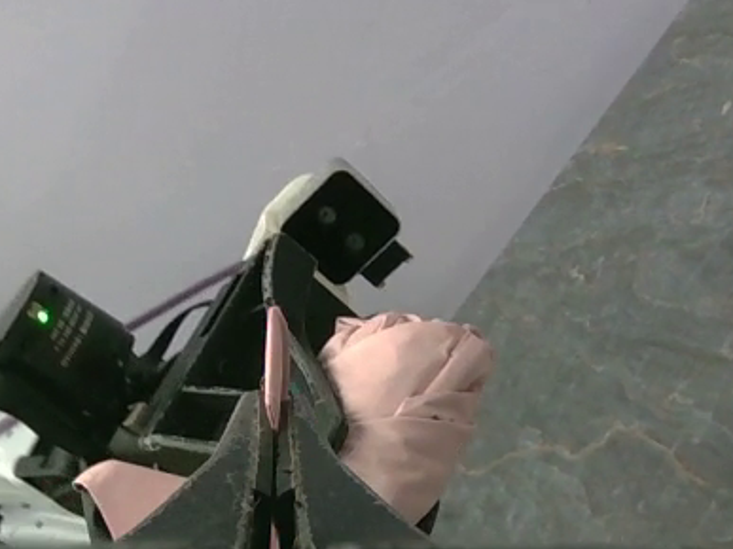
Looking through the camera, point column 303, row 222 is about 12.8in away.
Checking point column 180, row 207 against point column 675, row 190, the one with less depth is point column 675, row 190.
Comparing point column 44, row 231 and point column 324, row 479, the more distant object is point column 44, row 231.
